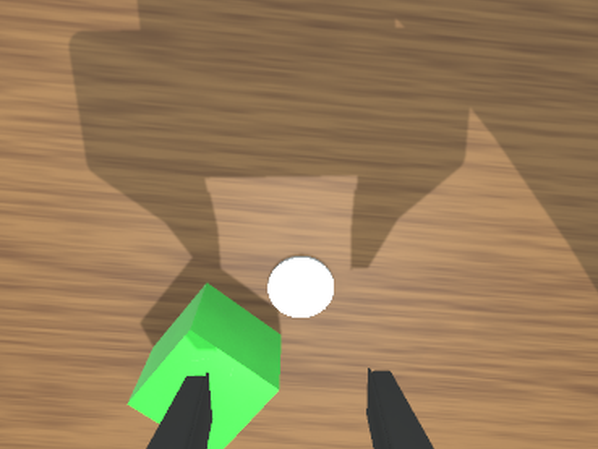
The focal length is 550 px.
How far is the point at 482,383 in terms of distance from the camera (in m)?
0.226

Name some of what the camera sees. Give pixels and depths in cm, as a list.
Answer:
- coin (300, 286): 20.9 cm
- block (219, 352): 17.8 cm

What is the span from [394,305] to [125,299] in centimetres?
10.5

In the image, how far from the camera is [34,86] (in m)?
0.187

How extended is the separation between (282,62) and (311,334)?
104 millimetres

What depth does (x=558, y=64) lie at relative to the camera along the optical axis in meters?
0.186

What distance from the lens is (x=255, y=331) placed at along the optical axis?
205mm

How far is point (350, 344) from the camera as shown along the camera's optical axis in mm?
219

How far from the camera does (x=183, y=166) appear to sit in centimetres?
19.6

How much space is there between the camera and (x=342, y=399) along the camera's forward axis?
0.747 feet

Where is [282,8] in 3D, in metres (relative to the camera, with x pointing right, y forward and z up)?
(-0.005, 0.180, 0.070)

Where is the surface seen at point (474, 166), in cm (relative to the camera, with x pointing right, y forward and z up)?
(6.3, 19.7, 2.1)

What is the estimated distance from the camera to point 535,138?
19.4cm
